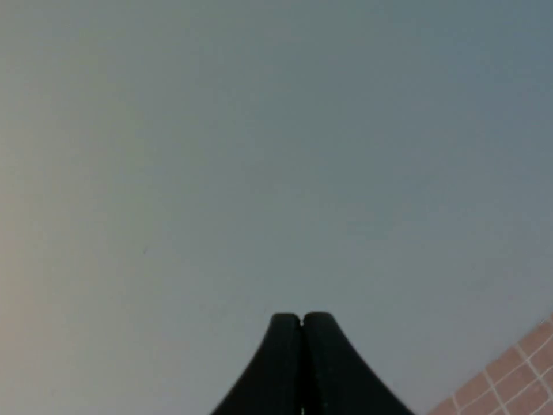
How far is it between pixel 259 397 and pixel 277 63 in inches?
15.22

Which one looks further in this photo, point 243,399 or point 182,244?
point 182,244

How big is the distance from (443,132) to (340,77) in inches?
4.19

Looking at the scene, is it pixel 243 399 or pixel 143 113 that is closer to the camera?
pixel 243 399

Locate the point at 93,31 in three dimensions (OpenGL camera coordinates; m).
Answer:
(-0.145, 0.139, -0.422)

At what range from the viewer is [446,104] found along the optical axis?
1.503 feet

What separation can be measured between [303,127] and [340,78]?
0.051 meters

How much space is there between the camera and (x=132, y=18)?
42.0cm

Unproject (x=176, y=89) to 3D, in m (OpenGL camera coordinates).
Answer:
(-0.083, 0.098, -0.440)

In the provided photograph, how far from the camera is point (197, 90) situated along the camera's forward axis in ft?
1.448

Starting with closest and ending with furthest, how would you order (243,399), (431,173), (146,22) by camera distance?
(243,399) < (146,22) < (431,173)

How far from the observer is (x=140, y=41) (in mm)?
426

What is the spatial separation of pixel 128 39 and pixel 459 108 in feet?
0.939

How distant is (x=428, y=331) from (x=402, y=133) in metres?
0.210

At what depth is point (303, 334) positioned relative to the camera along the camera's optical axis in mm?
103

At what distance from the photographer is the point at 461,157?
0.475 meters

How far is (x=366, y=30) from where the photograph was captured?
43.2cm

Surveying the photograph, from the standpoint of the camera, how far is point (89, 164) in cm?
45.9

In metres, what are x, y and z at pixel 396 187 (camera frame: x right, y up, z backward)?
(0.110, 0.019, -0.481)

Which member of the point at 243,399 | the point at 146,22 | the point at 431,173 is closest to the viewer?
the point at 243,399

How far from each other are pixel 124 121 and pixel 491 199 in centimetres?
34.0

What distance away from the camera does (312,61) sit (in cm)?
43.8

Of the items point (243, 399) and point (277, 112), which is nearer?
point (243, 399)
